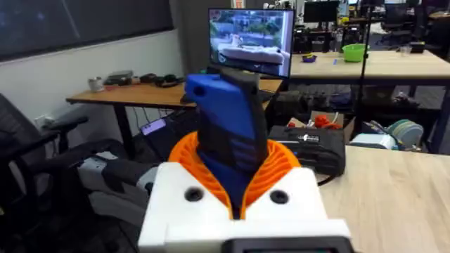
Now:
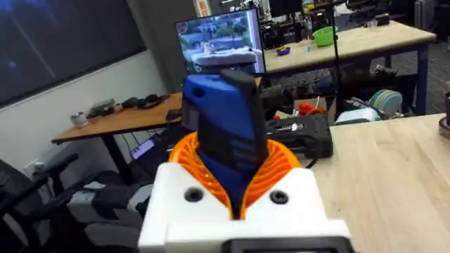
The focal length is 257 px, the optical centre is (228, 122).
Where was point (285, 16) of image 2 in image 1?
[317, 23]
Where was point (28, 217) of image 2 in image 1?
[31, 168]
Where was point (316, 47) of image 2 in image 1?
[343, 61]
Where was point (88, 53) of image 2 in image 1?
[117, 20]
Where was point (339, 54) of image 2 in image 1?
[365, 73]
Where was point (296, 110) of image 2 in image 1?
[311, 121]
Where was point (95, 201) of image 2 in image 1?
[106, 171]
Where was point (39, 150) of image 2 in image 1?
[52, 106]
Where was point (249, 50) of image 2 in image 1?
[278, 52]
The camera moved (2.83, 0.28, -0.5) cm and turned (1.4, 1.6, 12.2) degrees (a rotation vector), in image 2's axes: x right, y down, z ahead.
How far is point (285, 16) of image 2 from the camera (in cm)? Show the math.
Match in image 1: (317, 23)
Lens distortion: small
With the camera's turn undone = (317, 23) rotated by (-1.4, -1.6, -12.2) degrees = (286, 15)
Disparity in x = 286 - 285 = 1 px, too small to triangulate
Depth by eye ≈ 494.4 cm
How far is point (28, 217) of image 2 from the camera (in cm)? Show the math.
Match in image 1: (31, 168)
Lens distortion: small
With the camera's turn undone = (31, 168) rotated by (-1.4, -1.6, -12.2) degrees = (33, 218)
Disparity in x = 33 - 28 = 5 px, too small to triangulate
Depth by eye ≈ 123.7 cm
